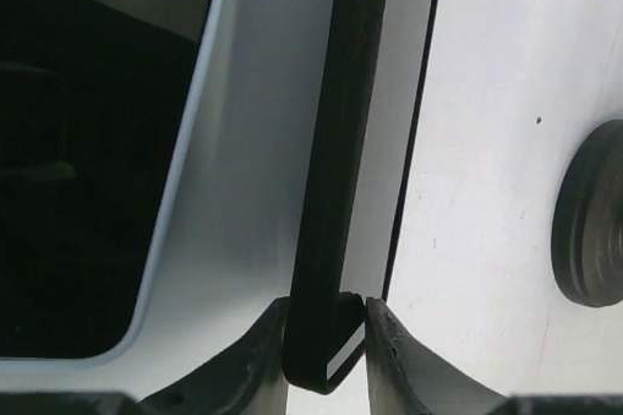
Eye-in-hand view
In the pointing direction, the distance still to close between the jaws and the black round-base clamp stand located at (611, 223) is 9 centimeters.
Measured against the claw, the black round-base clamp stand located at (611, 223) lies right.
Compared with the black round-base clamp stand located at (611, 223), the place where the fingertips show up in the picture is lower.
